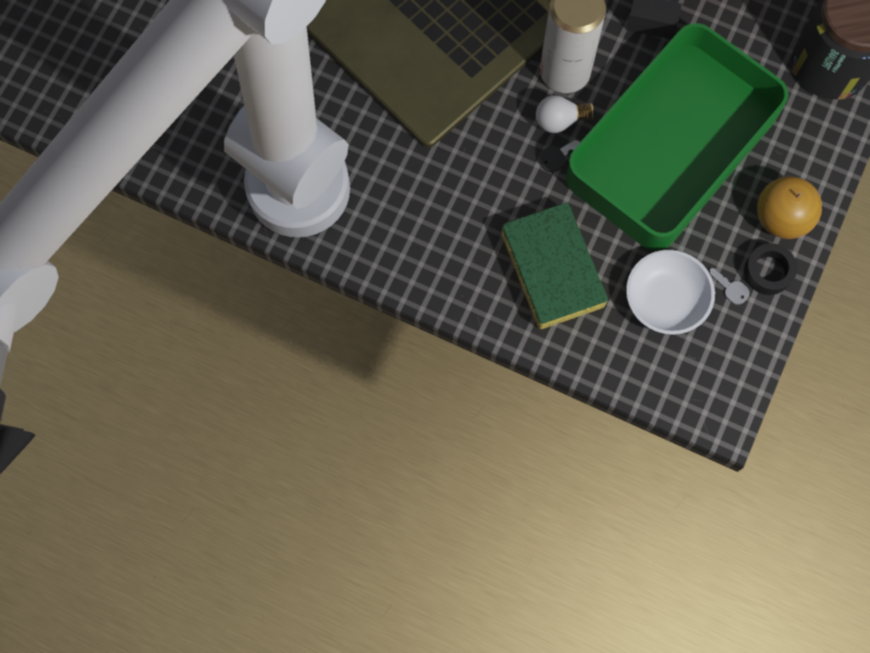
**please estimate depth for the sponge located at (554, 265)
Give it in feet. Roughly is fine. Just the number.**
4

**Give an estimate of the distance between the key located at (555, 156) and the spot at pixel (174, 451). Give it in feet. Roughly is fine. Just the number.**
3

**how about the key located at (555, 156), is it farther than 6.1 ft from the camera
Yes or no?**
no

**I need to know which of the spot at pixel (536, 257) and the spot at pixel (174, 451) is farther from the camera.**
spot at pixel (174, 451)

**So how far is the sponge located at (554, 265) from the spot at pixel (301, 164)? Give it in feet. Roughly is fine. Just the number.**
1

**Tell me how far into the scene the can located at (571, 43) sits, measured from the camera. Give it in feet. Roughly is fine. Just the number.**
4

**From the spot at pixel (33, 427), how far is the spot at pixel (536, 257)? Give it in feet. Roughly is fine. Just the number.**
4

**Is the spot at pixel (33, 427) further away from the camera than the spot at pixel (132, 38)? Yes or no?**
yes

